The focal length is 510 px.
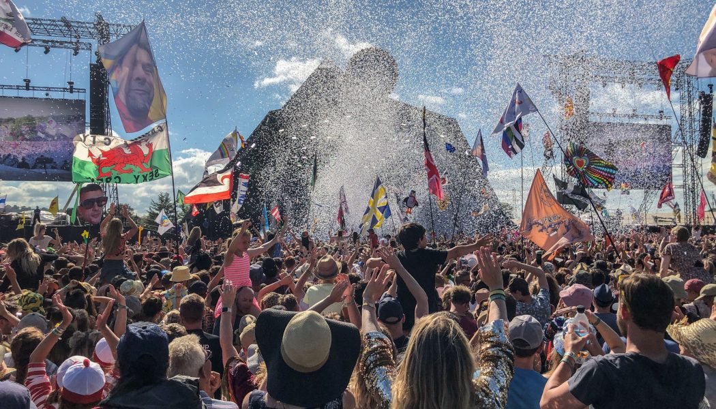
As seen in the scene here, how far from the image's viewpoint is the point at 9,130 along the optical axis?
110 ft

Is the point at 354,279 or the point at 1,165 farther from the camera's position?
the point at 1,165

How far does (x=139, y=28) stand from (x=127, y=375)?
823 centimetres

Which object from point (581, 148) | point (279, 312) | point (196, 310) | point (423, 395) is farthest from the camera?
point (581, 148)

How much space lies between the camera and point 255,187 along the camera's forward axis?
29516 millimetres

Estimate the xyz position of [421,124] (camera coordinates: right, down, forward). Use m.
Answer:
(3.80, -4.83, 30.47)

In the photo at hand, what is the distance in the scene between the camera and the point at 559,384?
7.06 ft

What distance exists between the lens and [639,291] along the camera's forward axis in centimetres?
216

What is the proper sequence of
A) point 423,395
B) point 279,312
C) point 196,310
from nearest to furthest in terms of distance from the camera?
point 423,395
point 279,312
point 196,310

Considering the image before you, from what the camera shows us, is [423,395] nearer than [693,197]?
Yes

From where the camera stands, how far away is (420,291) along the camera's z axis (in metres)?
3.16

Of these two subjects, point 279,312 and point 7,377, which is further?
point 7,377

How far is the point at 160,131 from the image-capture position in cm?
959

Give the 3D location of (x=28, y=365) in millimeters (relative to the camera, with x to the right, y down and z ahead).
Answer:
(-2020, 984, 3098)

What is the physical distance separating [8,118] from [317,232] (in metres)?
22.7

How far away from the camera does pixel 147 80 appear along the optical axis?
8.70 metres

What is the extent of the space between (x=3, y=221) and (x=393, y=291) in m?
27.0

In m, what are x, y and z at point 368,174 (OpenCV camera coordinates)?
(0.62, -1.79, 29.83)

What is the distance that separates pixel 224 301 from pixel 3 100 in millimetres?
39051

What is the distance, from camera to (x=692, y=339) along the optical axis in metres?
2.64

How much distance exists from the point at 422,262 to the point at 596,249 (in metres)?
9.86

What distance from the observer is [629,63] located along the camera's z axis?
35594 millimetres

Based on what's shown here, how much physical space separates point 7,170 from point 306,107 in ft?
65.5
